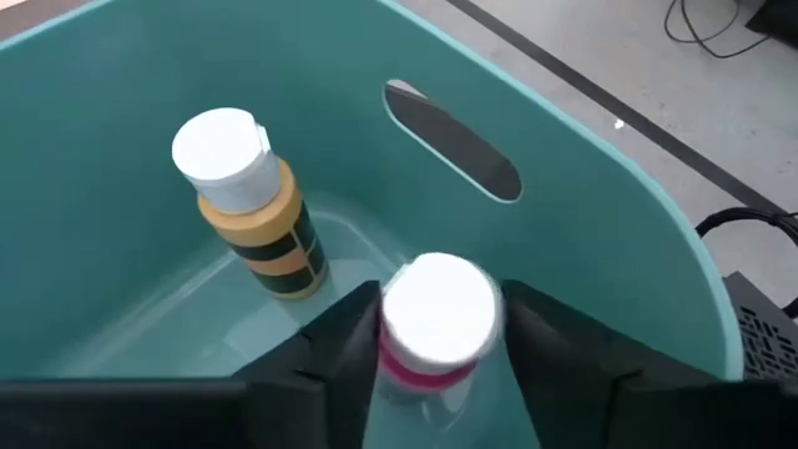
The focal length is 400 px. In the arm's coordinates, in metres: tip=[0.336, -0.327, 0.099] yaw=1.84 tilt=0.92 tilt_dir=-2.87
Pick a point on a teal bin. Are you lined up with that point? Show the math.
Teal bin: pixel (599, 237)
Going straight down, the gripper lands at: (440, 295)
Error right in the picture ≈ 0.039 m
Error up in the picture ≈ 0.009 m
Picture right, in the arm's axes = (cos(yaw), sin(yaw)) = (cos(1.84), sin(1.84)) = (-0.266, 0.964)
Picture up, in the arm's axes = (-sin(yaw), cos(yaw)) = (-0.964, -0.266)
Move = error right · picture right + error up · picture up = 0.039 · (-0.266, 0.964) + 0.009 · (-0.964, -0.266) = (-0.019, 0.035) m
New position = tip + move = (0.336, -0.327) + (-0.019, 0.035) = (0.317, -0.292) m
Length of the move = √((-0.019)² + 0.035²) = 0.040 m
Lined up (within 0.02 m)? 0.040 ≥ 0.02, so no
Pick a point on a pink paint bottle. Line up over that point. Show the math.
Pink paint bottle: pixel (429, 331)
Going straight down, the gripper lands at: (440, 295)
Error right in the picture ≈ -0.004 m
Error up in the picture ≈ -0.013 m
Picture right, in the arm's axes = (cos(yaw), sin(yaw)) = (cos(1.84), sin(1.84)) = (-0.266, 0.964)
Picture up, in the arm's axes = (-sin(yaw), cos(yaw)) = (-0.964, -0.266)
Move = error right · picture right + error up · picture up = -0.004 · (-0.266, 0.964) + (-0.013) · (-0.964, -0.266) = (0.014, 0.000) m
New position = tip + move = (0.336, -0.327) + (0.014, 0.000) = (0.350, -0.327) m
Length of the move = √(0.014² + 0.000²) = 0.014 m
Lined up already (within 0.02 m)? 0.014 < 0.02, so yes
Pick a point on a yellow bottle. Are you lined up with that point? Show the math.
Yellow bottle: pixel (249, 213)
Going straight down, the gripper lands at: (440, 295)
Error right in the picture ≈ -0.060 m
Error up in the picture ≈ 0.030 m
Picture right, in the arm's axes = (cos(yaw), sin(yaw)) = (cos(1.84), sin(1.84)) = (-0.266, 0.964)
Picture up, in the arm's axes = (-sin(yaw), cos(yaw)) = (-0.964, -0.266)
Move = error right · picture right + error up · picture up = -0.060 · (-0.266, 0.964) + 0.030 · (-0.964, -0.266) = (-0.013, -0.066) m
New position = tip + move = (0.336, -0.327) + (-0.013, -0.066) = (0.323, -0.393) m
Length of the move = √((-0.013)² + (-0.066)²) = 0.067 m
Lined up (within 0.02 m)? 0.067 ≥ 0.02, so no
